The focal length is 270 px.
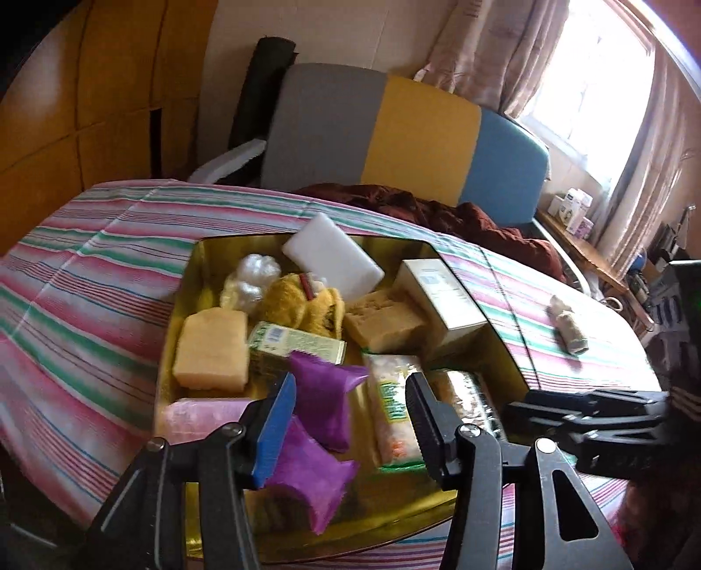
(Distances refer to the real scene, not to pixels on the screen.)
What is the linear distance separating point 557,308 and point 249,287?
0.508 m

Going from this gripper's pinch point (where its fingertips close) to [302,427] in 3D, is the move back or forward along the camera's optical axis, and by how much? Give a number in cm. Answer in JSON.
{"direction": "forward", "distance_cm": 1.9}

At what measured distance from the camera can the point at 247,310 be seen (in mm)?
232

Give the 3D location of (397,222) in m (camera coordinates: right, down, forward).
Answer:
(0.089, -0.152, 0.468)

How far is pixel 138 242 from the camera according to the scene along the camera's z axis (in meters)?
0.293

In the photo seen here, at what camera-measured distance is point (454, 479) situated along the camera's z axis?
0.200 feet

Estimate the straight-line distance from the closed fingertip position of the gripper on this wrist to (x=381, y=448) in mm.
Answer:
76

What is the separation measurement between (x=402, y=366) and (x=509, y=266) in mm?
412

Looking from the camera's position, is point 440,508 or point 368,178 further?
point 368,178

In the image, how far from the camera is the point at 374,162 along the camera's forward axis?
86.1 centimetres

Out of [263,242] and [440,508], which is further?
[263,242]

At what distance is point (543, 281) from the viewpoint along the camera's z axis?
0.492m

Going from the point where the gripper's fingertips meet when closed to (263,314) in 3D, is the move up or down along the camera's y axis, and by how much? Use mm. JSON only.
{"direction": "up", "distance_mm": 28}

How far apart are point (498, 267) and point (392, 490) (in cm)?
44.4

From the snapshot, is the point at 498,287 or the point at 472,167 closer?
the point at 498,287

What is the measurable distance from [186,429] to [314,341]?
114 mm

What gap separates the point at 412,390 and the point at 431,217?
80.2cm

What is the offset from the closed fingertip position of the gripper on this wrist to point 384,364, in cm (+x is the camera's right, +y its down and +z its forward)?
(2.9, 1.2, 8.3)

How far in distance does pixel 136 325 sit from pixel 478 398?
1.080 feet

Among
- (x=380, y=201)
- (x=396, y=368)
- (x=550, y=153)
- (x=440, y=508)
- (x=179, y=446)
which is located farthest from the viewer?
(x=550, y=153)

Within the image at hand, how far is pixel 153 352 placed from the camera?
19.7 cm

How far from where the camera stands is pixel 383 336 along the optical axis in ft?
0.739

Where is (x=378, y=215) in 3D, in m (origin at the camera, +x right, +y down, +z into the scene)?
(0.056, -0.172, 0.484)

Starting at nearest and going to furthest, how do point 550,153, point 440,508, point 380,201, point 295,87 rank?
point 440,508
point 380,201
point 295,87
point 550,153

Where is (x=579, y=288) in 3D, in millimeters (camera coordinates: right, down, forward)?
(764, -59, 647)

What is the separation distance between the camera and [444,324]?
0.734ft

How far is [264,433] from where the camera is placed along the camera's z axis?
2.90 inches
